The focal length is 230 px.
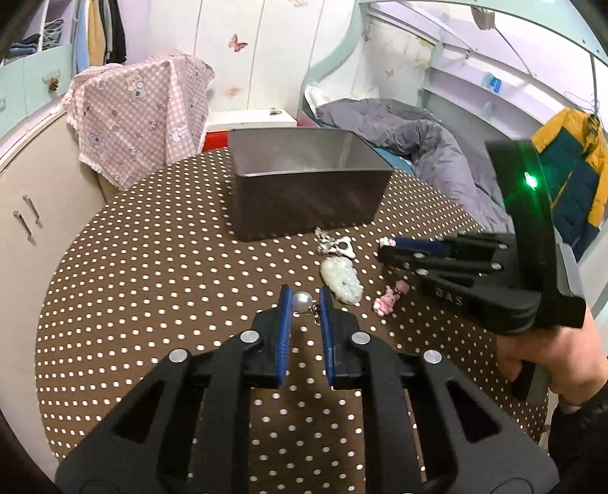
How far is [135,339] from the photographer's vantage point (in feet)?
0.397

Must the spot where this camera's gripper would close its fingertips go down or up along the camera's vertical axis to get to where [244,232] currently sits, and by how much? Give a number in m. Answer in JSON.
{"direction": "up", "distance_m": 0.037}

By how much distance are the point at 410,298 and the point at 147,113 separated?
3.194 ft

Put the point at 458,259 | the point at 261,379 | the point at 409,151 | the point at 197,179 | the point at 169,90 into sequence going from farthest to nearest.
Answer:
the point at 409,151 > the point at 169,90 > the point at 197,179 > the point at 458,259 > the point at 261,379

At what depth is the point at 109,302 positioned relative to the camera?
133 millimetres

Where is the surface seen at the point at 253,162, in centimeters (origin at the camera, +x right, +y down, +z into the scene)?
(-5.8, -8.2, 24.9)

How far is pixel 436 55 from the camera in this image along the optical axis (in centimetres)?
139.9

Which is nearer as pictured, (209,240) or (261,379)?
(261,379)

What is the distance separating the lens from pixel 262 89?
1391mm

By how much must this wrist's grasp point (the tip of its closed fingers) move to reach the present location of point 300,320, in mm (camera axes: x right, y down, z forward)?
(-3, 26, 30)

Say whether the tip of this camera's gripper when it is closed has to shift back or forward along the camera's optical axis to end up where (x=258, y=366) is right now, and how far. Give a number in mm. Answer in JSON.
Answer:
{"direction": "back", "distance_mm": 63}

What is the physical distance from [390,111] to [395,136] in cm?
40.2

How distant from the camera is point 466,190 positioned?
0.687 meters

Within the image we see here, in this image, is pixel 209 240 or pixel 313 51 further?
pixel 313 51

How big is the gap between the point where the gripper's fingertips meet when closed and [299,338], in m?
0.042

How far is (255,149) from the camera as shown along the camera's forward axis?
23.7 centimetres

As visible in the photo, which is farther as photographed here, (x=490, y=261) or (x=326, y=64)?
(x=326, y=64)

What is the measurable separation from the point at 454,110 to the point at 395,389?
86.13 inches

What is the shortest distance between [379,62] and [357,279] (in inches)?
77.39

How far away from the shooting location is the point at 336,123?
125.2 cm

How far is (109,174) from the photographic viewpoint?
724 millimetres

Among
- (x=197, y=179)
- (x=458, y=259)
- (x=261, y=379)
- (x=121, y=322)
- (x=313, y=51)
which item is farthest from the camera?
(x=313, y=51)

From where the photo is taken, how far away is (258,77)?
1317 millimetres

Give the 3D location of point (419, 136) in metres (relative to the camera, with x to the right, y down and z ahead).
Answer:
(0.570, -0.490, 1.002)

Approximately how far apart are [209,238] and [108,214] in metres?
0.136

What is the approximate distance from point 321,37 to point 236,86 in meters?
0.701

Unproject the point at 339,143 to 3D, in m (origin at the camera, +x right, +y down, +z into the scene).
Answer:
(0.041, -0.111, 0.267)
